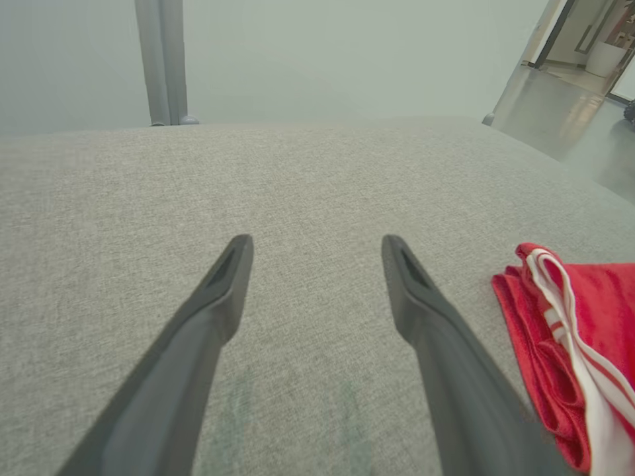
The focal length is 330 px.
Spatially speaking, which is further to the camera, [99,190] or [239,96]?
[239,96]

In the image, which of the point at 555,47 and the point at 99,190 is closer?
the point at 99,190

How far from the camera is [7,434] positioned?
10.7cm

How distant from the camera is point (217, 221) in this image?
0.207 meters

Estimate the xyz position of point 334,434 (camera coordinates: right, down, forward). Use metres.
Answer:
(0.007, 0.080, 0.133)

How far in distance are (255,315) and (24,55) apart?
1.783 feet

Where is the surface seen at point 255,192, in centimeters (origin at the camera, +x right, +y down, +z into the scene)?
(-4.6, -3.4, 23.8)

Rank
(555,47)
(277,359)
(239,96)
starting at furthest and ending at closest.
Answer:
(555,47)
(239,96)
(277,359)

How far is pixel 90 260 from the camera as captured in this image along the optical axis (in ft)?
0.542

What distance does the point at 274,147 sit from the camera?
1.000 ft

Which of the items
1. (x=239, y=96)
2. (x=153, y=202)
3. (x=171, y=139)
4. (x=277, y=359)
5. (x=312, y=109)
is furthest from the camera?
(x=312, y=109)

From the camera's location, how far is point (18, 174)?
0.686 ft

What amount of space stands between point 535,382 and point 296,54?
63.9 cm

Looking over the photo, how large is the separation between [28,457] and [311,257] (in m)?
0.150

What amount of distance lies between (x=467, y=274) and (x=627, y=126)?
3.493 m

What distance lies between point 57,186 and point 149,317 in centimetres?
12.9

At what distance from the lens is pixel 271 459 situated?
122mm

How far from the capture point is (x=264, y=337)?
15.6cm

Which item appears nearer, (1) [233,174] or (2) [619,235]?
(1) [233,174]

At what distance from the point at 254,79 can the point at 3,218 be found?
1.729 ft

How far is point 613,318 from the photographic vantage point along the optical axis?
184mm

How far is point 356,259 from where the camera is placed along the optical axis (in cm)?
20.6

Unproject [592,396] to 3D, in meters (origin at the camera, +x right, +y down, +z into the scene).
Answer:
(0.127, 0.074, 0.151)
